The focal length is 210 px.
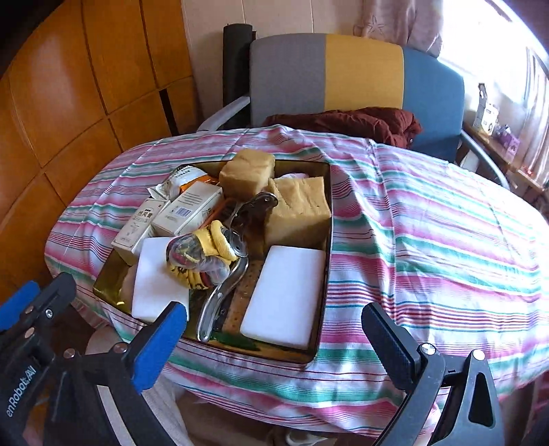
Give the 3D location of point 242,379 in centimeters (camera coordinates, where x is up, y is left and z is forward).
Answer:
(-13.7, 3.1, 17.4)

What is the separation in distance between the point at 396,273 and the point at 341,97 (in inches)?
35.78

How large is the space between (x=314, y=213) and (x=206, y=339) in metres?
0.165

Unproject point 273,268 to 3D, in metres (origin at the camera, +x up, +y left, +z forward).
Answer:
(-0.027, 0.000, 0.202)

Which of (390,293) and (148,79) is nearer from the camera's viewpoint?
(390,293)

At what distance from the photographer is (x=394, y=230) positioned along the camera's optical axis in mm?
276

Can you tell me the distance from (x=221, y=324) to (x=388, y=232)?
0.241 m

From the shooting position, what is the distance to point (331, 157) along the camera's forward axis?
15.71 inches

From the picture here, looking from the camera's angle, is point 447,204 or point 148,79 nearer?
point 447,204

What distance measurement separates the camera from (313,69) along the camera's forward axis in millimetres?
731

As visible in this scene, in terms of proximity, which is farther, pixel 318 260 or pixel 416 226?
pixel 416 226

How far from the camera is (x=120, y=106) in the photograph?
2.080 ft

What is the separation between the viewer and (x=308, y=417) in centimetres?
15.3

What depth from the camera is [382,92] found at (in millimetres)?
696

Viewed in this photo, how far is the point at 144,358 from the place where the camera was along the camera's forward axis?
61 mm

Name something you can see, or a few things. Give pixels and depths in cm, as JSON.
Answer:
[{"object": "dark red crumpled garment", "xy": [349, 122], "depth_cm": 59.6}, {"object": "shallow dark rectangular tray", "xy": [323, 308], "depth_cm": 16.4}, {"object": "cream cardboard boxes", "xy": [187, 209], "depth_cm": 25.0}]

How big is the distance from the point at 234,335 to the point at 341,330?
0.108 m

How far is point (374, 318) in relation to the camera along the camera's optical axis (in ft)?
0.297
